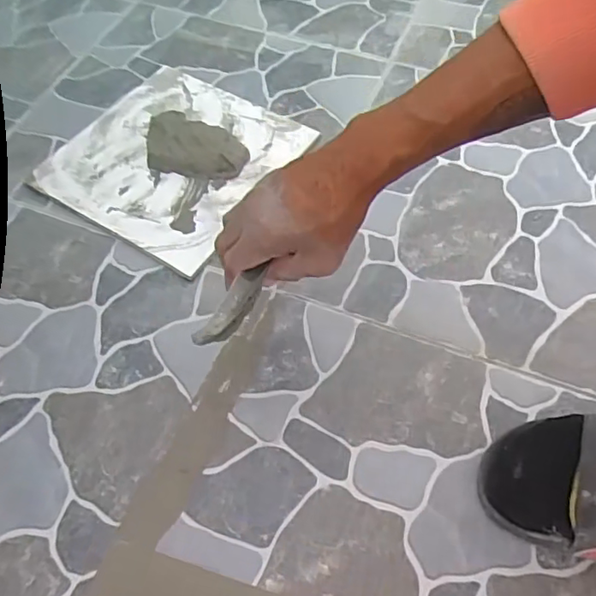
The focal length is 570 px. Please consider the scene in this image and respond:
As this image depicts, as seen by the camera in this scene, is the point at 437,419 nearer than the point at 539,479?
No

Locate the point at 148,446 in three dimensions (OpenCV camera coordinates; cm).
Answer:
(-12.9, 12.9, 49.2)

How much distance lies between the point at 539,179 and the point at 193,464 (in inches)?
19.15

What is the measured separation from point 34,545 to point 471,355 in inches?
16.04

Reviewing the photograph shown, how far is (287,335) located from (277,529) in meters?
0.17

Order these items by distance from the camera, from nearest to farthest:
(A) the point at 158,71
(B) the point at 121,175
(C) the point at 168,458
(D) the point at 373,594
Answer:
(D) the point at 373,594 < (C) the point at 168,458 < (B) the point at 121,175 < (A) the point at 158,71

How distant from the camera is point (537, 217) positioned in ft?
2.05

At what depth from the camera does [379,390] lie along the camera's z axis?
51.7 cm

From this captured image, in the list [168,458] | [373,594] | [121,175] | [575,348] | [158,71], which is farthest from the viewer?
[158,71]

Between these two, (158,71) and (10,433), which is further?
(158,71)

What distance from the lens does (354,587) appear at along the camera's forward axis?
0.43m

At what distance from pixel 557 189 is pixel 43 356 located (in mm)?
571

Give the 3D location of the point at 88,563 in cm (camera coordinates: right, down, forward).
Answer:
(-16.3, 20.6, 44.2)

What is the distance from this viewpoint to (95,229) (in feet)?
1.99

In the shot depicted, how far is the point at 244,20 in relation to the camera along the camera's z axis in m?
0.79

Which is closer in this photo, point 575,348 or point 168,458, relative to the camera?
point 168,458

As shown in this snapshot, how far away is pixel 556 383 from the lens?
52.3cm

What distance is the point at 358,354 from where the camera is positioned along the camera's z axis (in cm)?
53.5

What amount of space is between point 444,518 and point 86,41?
72.7 centimetres

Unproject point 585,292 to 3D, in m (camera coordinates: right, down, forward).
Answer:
(0.290, -0.006, 0.574)

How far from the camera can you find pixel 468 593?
431 mm

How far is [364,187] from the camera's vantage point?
0.36m

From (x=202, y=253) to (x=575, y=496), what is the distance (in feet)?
1.29
